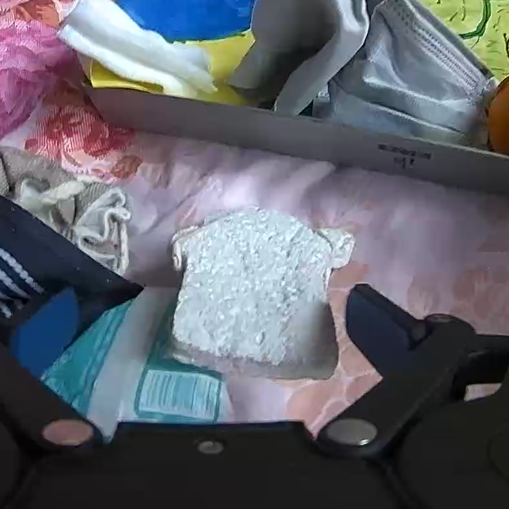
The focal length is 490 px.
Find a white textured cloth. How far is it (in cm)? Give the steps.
Location: (254, 314)
Edge pixels: (182, 282), (326, 302)
Size in the image = sqrt((326 - 182)^2 + (302 - 282)^2) = 145 px
Actual size ≈ 4.2 cm
Depth = focal length * actual size / size in the image = 490 * 4.2 / 145 = 14.2 cm
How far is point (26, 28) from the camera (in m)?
0.333
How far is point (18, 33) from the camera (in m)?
0.334
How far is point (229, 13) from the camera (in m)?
0.309
